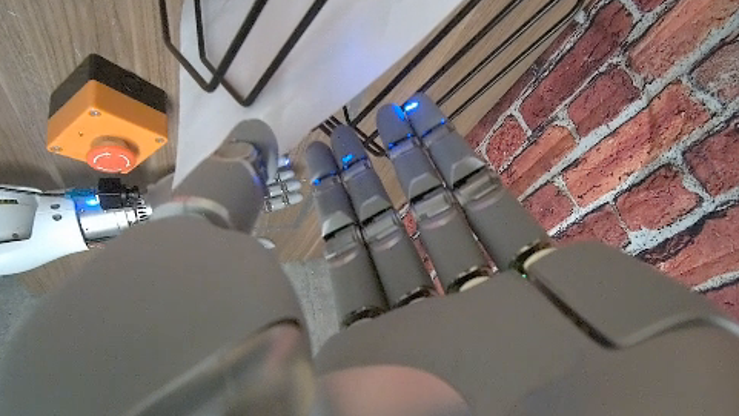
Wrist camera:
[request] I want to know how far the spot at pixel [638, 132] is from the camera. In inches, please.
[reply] Approximately 16.1 in
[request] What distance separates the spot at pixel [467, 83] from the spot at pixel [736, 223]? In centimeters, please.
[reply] Approximately 36.1 cm
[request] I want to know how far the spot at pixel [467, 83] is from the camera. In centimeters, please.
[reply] Approximately 52.7 cm
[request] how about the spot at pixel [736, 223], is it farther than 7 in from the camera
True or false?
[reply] True
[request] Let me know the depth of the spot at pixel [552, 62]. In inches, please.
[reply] Approximately 19.9 in
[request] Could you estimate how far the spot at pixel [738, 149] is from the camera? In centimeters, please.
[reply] Approximately 32.6 cm
